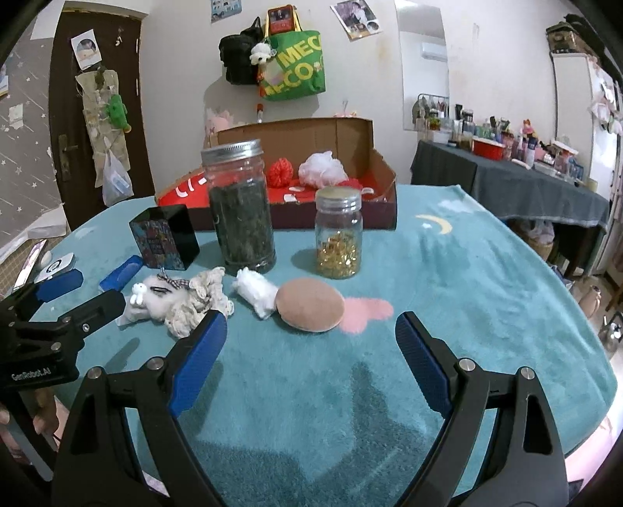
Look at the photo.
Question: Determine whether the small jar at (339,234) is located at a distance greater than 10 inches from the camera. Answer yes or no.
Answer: no

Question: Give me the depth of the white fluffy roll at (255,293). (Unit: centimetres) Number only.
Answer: 19.1

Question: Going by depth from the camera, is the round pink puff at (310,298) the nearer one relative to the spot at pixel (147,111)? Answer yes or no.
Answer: yes

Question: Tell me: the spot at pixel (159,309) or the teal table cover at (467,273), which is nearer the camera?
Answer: spot at pixel (159,309)

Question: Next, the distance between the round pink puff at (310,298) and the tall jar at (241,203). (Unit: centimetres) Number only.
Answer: 9.9

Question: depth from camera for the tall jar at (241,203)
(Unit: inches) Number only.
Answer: 7.9

